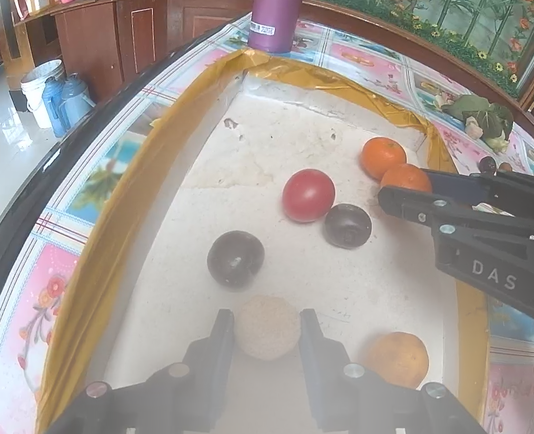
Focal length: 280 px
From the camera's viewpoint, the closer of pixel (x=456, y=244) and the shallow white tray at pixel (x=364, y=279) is pixel (x=456, y=244).
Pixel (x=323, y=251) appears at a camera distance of 15.5 cm.
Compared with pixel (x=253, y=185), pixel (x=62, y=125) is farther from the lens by 97.0 cm.
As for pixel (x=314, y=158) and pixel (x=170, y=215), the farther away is pixel (x=314, y=158).
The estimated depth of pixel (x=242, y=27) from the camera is 36.6 cm.
